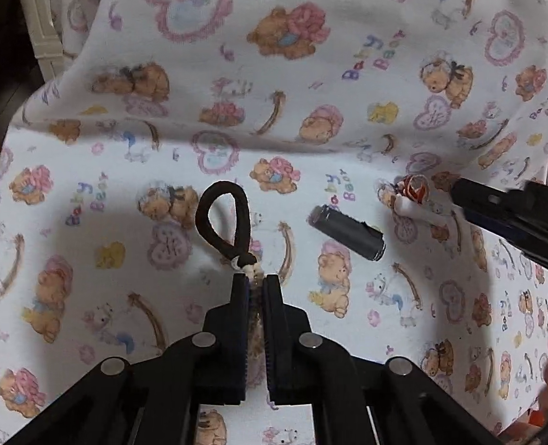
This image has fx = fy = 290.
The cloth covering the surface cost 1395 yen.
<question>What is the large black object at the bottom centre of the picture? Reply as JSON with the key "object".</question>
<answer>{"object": "gripper"}</answer>
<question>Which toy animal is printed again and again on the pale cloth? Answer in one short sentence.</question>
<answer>Teddy bears are printed all over the cloth.</answer>
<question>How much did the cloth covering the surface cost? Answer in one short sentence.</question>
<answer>The cloth cost 1395 yen.</answer>
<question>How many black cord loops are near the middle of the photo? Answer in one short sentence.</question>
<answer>There is one black cord loop.</answer>
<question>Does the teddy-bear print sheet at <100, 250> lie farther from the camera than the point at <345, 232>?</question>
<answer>No</answer>
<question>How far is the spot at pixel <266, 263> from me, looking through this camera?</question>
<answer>Depth: 169 mm.</answer>
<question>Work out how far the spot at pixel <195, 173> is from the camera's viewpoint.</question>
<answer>The depth is 180 mm.</answer>
